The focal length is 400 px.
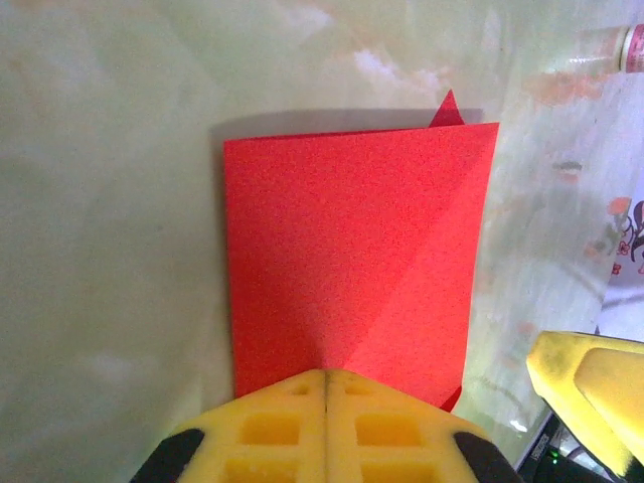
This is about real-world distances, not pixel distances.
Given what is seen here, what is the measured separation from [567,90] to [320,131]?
0.17 meters

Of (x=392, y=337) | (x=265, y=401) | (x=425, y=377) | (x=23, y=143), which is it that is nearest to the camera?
(x=23, y=143)

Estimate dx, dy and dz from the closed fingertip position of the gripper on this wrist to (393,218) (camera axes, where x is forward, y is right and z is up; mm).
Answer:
(2, 16, 35)

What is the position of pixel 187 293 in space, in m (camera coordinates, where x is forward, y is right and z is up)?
(0.064, -0.022, -0.008)

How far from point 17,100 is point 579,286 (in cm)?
41.6

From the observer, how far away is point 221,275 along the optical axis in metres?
0.07

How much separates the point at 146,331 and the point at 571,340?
0.557 ft

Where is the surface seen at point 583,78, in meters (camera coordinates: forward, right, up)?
(0.207, 0.138, 0.086)

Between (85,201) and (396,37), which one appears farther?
(396,37)

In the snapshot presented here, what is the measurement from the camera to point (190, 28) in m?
0.06

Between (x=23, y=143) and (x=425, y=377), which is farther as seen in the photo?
(x=425, y=377)

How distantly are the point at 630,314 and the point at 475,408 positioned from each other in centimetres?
53.7

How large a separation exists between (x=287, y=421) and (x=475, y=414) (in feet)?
0.56

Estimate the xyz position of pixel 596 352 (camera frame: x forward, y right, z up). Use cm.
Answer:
(13.1, 9.2, -3.7)

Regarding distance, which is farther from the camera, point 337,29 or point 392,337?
point 392,337

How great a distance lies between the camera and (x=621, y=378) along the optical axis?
125 mm

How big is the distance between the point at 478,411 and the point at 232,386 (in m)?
0.17

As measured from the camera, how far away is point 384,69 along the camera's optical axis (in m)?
0.09

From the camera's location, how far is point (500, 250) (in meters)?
0.17

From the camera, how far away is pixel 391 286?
0.10m

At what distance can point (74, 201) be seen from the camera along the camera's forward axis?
49mm

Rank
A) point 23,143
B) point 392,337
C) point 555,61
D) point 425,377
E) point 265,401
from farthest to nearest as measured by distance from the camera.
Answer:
point 555,61
point 425,377
point 392,337
point 265,401
point 23,143

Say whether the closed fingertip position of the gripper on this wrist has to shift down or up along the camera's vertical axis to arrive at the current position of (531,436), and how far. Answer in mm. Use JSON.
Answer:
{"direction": "down", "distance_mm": 149}

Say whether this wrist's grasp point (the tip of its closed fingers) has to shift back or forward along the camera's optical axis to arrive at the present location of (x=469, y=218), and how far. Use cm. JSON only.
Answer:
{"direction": "forward", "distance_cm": 3.1}

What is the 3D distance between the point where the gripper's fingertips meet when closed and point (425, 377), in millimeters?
52

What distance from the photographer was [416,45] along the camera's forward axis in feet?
0.31

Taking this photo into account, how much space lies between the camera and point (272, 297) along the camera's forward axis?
7.5 centimetres
